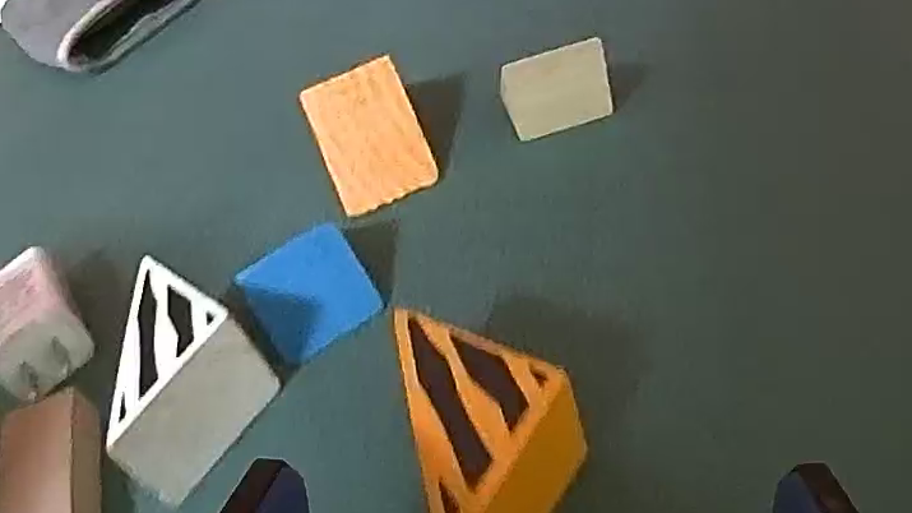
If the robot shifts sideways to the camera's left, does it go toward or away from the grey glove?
Toward
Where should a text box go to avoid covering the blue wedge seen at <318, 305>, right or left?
Right
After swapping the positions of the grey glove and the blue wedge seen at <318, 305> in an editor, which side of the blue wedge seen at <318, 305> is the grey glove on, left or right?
Right
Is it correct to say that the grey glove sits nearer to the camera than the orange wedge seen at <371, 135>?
No
